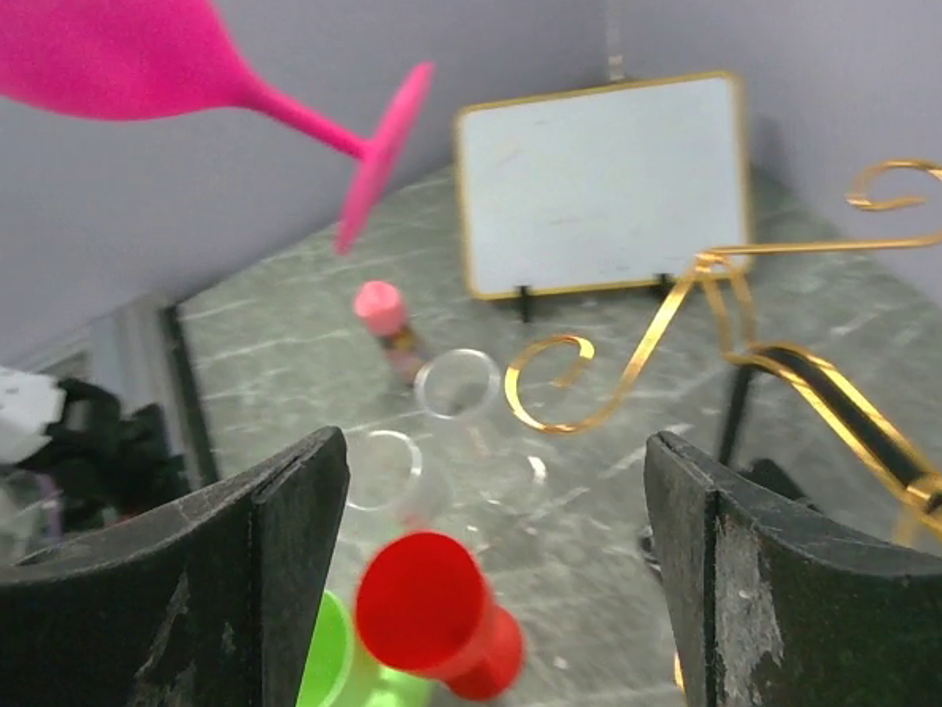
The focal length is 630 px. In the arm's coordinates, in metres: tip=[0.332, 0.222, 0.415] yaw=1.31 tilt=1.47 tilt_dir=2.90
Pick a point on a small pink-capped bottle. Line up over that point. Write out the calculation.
Small pink-capped bottle: at (378, 305)
Where the gripper would land: (618, 673)
Error right in the picture ≈ -0.183 m
Error up in the picture ≈ 0.291 m
Picture right, in the arm's axes = (cos(yaw), sin(yaw)) = (cos(1.31), sin(1.31)) = (0.258, 0.966)
Picture up, in the arm's axes = (-sin(yaw), cos(yaw)) = (-0.966, 0.258)
Move = error right * picture right + error up * picture up = -0.183 * (0.258, 0.966) + 0.291 * (-0.966, 0.258) = (-0.328, -0.102) m
Goal = tip + move = (0.332, 0.222) + (-0.328, -0.102) = (0.004, 0.120) m
Length of the move = sqrt((-0.328)^2 + (-0.102)^2) = 0.343 m
Lined up to begin with (within 0.02 m)? 0.343 >= 0.02, so no
